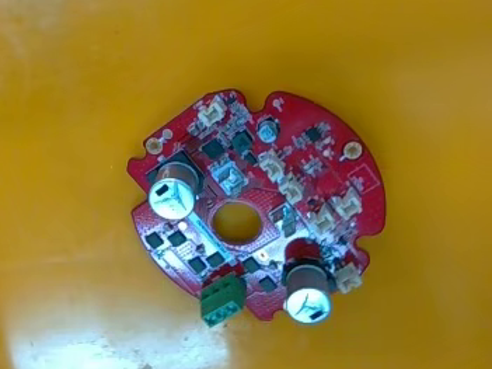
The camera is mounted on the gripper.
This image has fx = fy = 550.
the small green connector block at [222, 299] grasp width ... 0.020 m.
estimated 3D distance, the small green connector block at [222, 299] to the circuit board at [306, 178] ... 0.055 m.
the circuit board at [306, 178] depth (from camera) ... 0.193 m.
